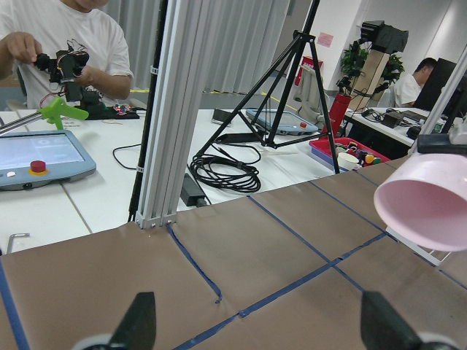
**What left/right and up/down correction puts the pink IKEA cup dead ahead of the jaws (millimetres)?**
174 right, 12 up

**With 400 millimeters more along my pointing direction, would I still be short of the pink IKEA cup? Yes or no?**
No

